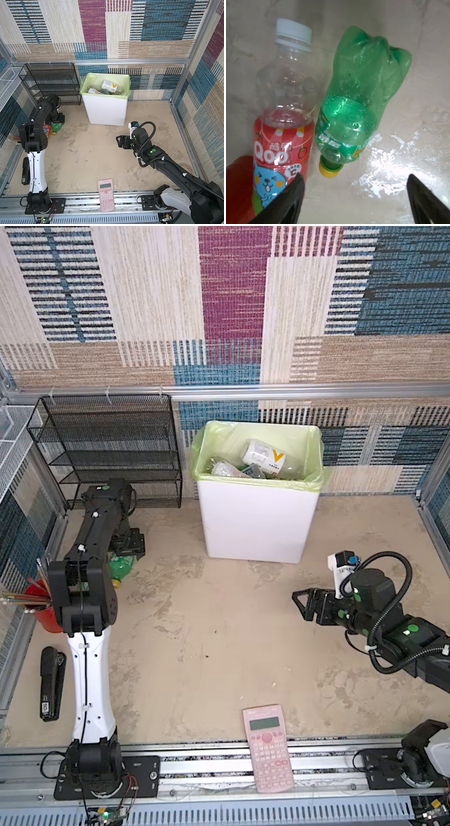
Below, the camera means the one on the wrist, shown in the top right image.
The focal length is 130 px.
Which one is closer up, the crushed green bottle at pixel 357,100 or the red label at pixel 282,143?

The crushed green bottle

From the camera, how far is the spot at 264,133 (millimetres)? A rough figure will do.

130 mm

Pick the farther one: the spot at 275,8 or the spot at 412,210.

The spot at 275,8

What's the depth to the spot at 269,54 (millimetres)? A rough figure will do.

172 mm

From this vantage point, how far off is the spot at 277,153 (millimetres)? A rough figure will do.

133 mm

